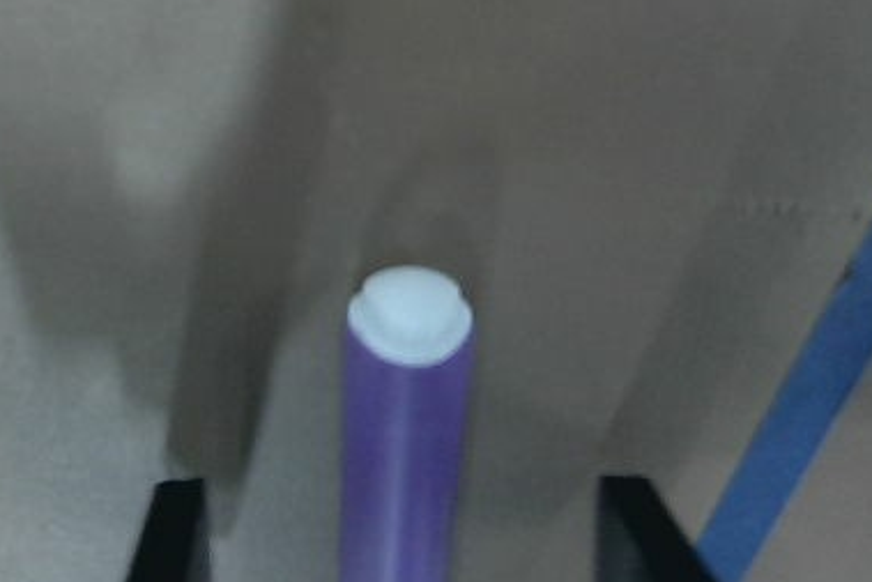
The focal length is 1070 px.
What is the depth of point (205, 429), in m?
0.147
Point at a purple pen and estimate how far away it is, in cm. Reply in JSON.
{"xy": [410, 320], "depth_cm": 12.9}
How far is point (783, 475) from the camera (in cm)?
15.3
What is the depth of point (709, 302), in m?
0.138
